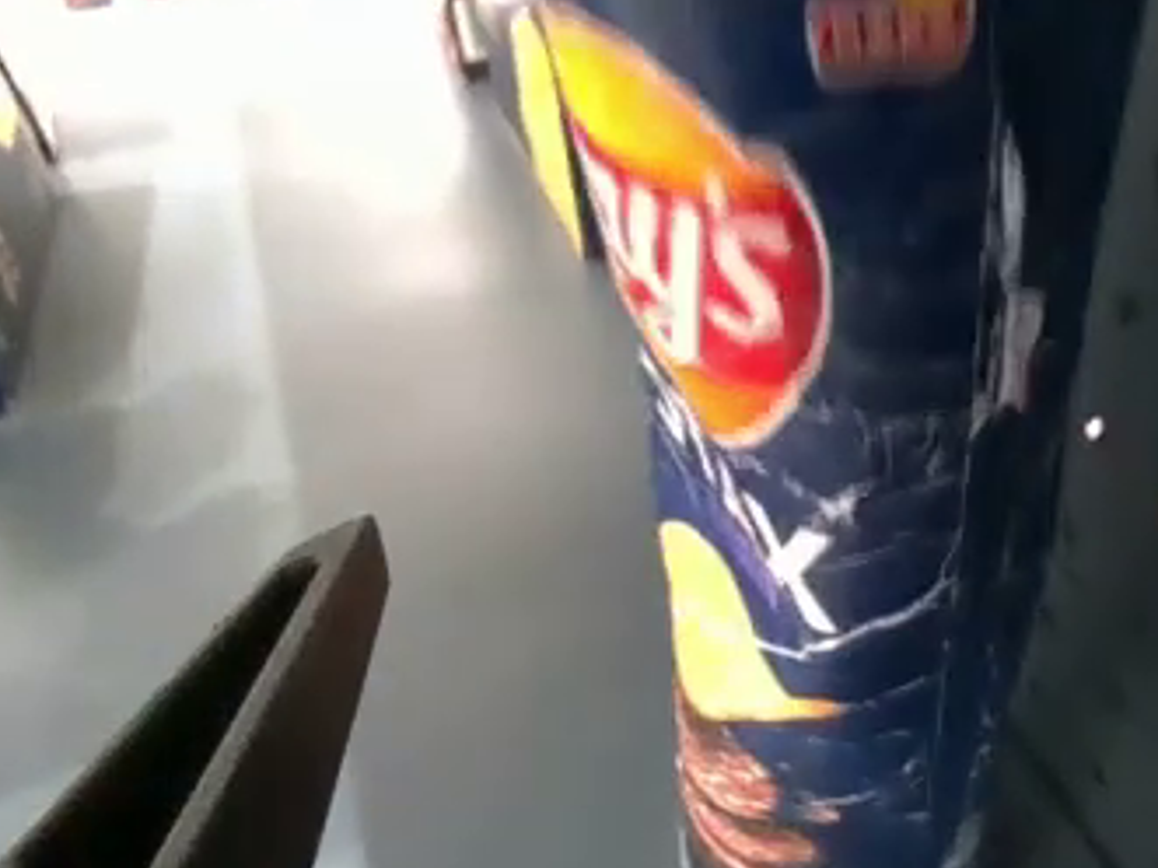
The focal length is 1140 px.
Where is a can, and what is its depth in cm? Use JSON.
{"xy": [781, 92], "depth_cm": 10.5}
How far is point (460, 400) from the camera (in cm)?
40.3
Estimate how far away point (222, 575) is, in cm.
34.2
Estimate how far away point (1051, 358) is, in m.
0.14
